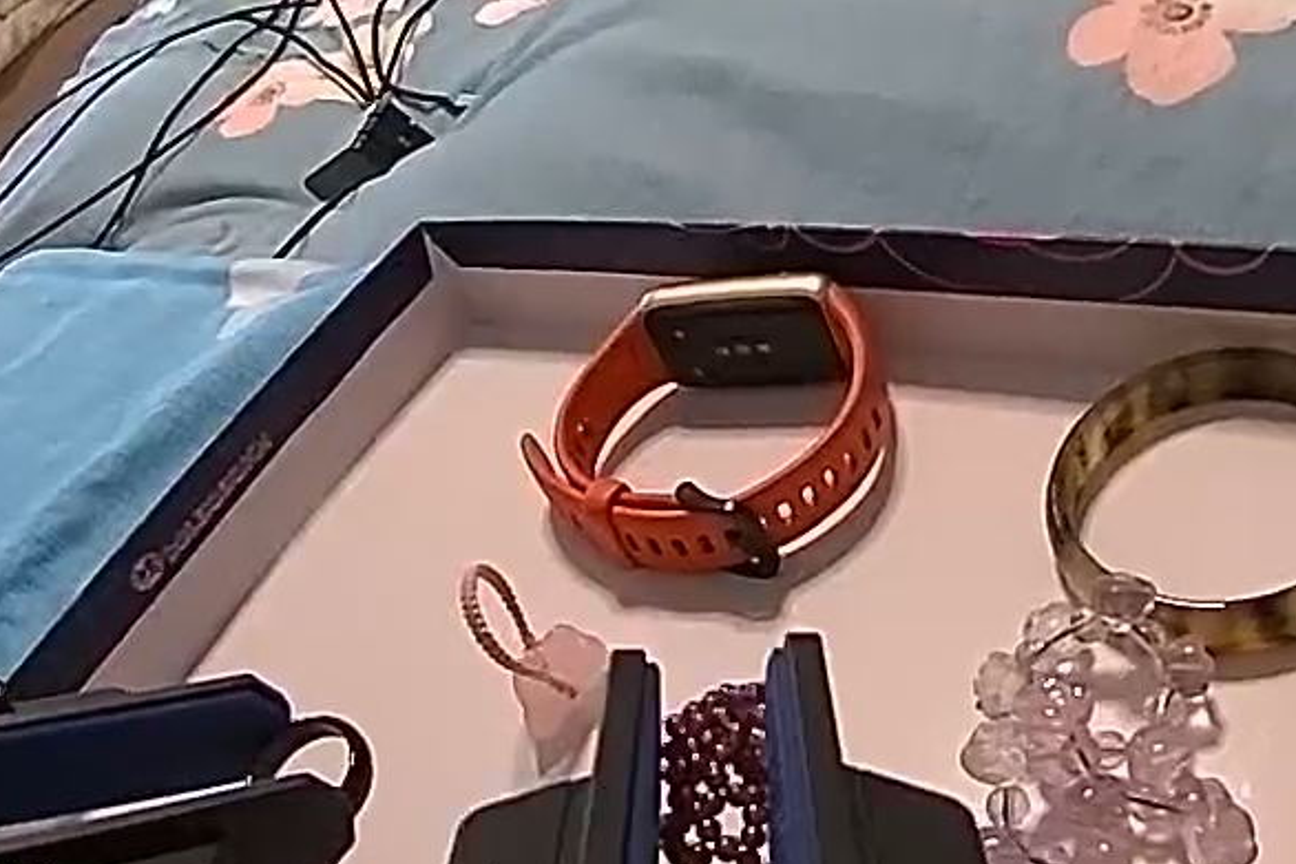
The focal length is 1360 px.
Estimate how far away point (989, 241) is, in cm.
25.1
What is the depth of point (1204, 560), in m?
0.212
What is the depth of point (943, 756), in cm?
20.4
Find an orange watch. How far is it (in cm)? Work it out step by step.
Pixel: (775, 328)
Edge pixels: (605, 552), (845, 295)
Size in pixels = √((845 - 605)² + (552 - 295)²) = 352 px
True size ≈ 6.8 cm
Distance = focal length · true size / size in pixels = 1360 · 6.8 / 352 = 26.3 cm
